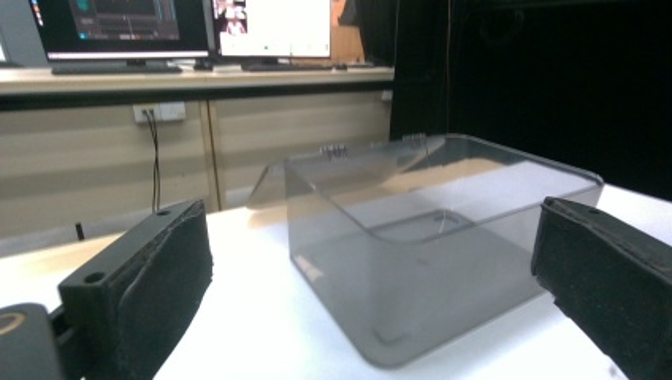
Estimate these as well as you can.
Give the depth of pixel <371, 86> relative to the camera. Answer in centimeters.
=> 131.0 centimeters
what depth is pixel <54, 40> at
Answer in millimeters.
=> 1310 millimeters
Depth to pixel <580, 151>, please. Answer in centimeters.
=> 118.4 centimeters
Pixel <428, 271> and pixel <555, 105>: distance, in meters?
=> 1.309 meters
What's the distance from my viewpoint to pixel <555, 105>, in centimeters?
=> 123.0 centimeters
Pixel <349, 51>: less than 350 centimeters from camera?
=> yes
